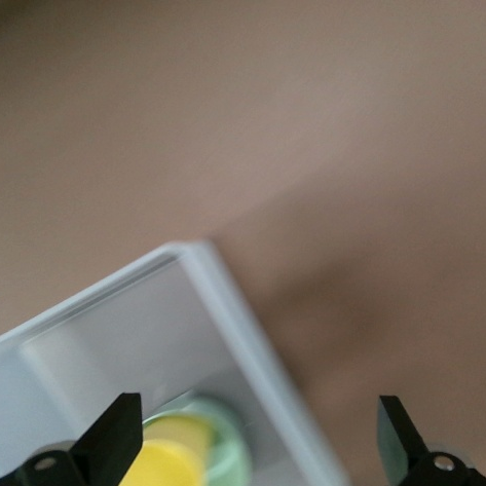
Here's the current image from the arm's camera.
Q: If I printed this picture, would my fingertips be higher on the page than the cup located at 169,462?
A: yes
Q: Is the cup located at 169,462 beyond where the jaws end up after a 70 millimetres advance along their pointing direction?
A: yes
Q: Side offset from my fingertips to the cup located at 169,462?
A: left by 72 millimetres
